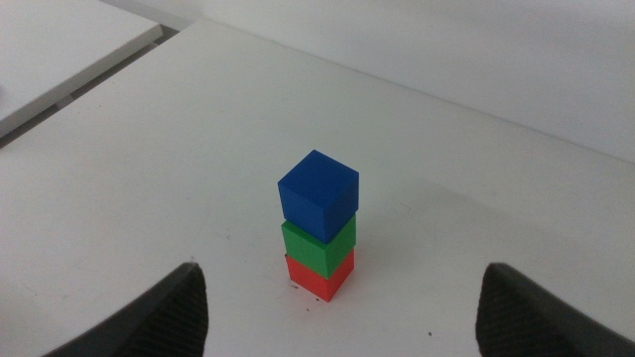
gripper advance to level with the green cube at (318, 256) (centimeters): 25.2
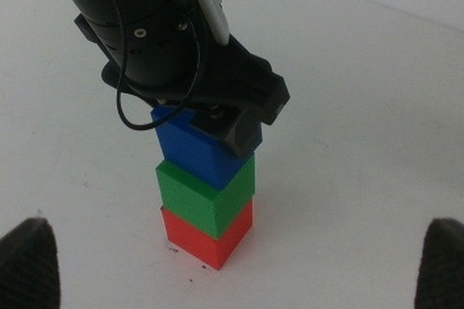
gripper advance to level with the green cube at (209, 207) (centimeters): 24.7
